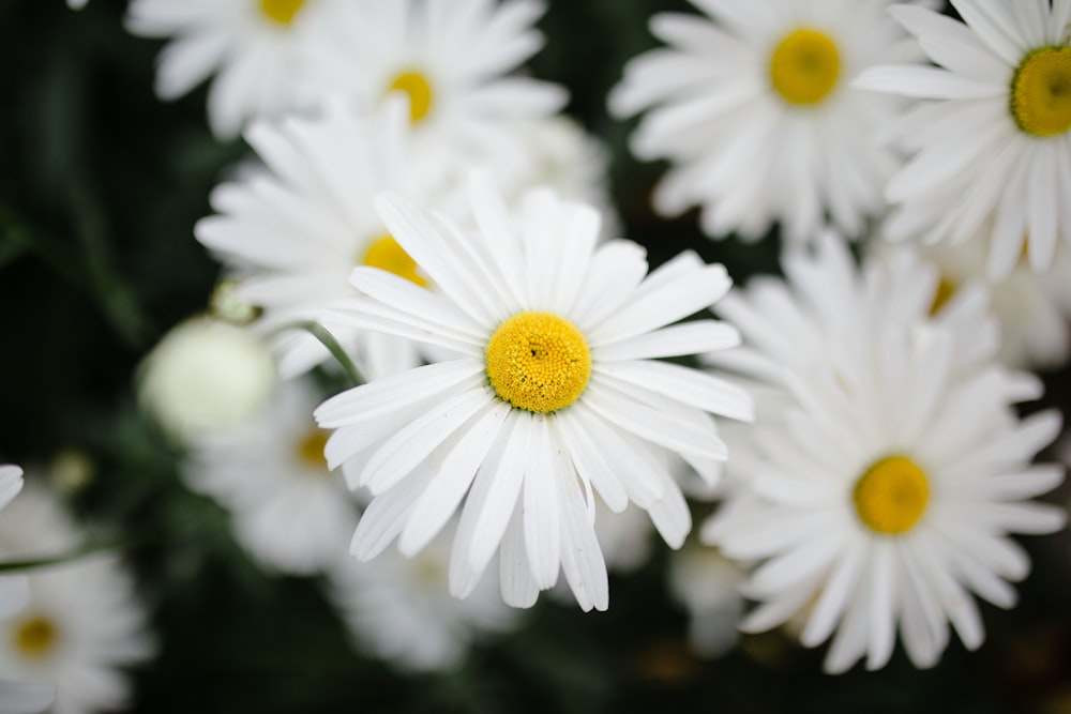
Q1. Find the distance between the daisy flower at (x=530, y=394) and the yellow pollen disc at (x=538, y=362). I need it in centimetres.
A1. 0.5 centimetres

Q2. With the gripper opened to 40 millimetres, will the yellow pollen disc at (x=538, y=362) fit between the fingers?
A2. Yes

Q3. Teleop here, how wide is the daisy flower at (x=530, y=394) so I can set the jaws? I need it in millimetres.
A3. Maybe 63 millimetres.

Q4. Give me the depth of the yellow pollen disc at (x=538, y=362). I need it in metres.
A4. It's roughly 0.194 metres from the lens.

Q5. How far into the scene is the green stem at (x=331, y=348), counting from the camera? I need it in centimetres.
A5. Close to 19.1 centimetres.

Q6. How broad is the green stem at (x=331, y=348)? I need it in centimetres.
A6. Just about 0.2 centimetres.

